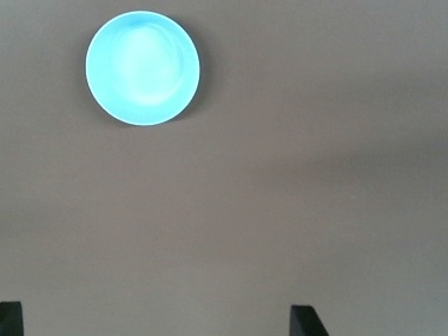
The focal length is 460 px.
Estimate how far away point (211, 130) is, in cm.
54.6
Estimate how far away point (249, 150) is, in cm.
55.3
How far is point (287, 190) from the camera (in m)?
0.57
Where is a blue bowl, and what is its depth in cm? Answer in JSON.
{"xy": [142, 64], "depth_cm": 51.8}
